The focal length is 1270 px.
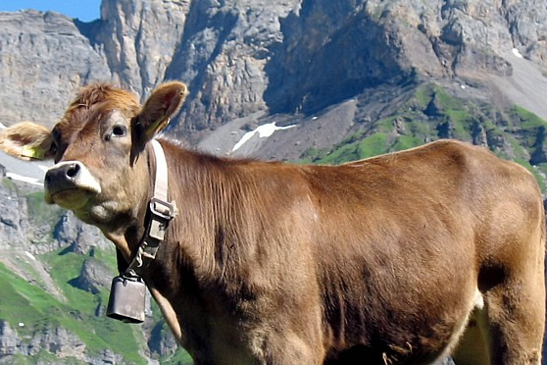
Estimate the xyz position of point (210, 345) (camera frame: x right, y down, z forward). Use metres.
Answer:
(-0.58, 1.49, 11.57)

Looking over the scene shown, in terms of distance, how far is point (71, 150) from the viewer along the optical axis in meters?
11.4

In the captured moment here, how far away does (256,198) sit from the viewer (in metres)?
12.1

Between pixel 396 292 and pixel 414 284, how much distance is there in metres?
0.24

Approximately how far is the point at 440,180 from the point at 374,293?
6.17 feet

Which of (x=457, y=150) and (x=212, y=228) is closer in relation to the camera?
(x=212, y=228)

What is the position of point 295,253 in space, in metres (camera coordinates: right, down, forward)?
(0.20, 0.66, 11.73)

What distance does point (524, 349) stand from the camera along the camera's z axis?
1336 centimetres

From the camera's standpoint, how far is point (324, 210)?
12.3 meters

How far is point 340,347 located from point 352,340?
0.15 meters

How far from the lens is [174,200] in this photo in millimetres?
11850

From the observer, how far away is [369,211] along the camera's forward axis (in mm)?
12593

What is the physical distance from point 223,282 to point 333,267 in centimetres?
114

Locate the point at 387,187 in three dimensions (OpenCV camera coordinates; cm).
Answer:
(117, 6, 1302)

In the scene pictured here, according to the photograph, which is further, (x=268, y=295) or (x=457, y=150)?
(x=457, y=150)

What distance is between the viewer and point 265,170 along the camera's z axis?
40.7 ft

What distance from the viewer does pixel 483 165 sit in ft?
45.3

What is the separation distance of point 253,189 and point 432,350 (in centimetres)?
243

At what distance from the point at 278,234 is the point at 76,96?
230 centimetres

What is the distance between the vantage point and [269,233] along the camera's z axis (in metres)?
11.8

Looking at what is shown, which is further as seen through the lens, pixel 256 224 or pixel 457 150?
pixel 457 150
